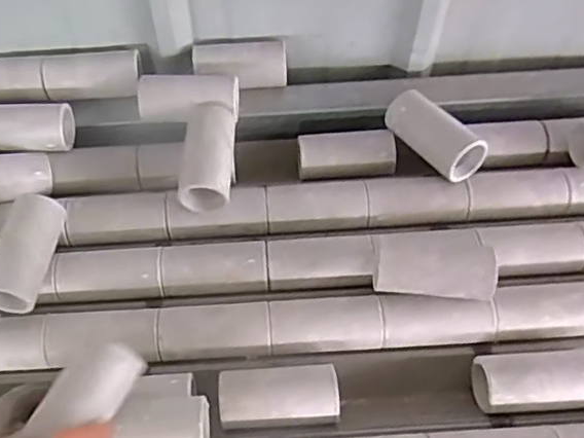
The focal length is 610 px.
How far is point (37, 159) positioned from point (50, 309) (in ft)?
0.449

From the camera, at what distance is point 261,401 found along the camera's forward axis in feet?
1.388

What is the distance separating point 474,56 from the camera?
58.1cm

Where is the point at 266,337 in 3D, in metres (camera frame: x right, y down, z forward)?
(-0.019, 0.087, 0.447)

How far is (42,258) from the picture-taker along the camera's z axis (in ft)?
1.467

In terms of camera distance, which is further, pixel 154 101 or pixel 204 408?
pixel 154 101

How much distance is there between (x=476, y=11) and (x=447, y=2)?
0.110 feet

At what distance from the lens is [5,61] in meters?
0.516

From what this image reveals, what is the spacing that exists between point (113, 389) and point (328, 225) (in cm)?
21.6

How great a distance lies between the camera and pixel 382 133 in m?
0.524

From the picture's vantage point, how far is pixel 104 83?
517 millimetres

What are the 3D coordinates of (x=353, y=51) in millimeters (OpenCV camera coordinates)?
(56, -153, 565)

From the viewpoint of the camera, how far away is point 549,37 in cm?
56.8

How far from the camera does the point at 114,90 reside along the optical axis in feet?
1.710

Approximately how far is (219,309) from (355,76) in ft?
0.879

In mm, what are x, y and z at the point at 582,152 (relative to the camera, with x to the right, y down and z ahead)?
(241, -55, 522)

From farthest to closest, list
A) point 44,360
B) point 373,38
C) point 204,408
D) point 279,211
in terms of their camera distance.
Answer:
point 373,38
point 279,211
point 44,360
point 204,408

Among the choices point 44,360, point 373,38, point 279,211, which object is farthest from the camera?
point 373,38

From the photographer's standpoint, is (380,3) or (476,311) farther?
(380,3)

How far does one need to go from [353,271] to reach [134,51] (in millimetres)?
267

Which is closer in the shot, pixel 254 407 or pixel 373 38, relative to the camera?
pixel 254 407

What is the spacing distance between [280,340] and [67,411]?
0.157m

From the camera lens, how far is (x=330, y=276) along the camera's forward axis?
47.7cm
